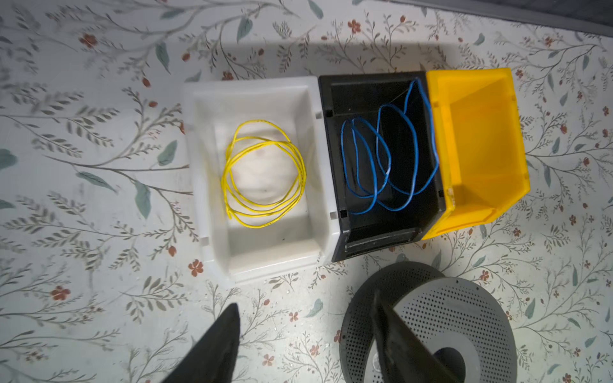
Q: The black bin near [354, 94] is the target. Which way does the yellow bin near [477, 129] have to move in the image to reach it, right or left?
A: left
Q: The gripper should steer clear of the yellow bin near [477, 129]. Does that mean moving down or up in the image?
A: down
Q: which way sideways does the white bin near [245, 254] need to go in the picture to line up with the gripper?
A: right
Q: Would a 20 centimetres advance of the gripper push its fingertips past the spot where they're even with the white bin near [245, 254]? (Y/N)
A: Y
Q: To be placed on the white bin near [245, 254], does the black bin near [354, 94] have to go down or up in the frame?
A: down
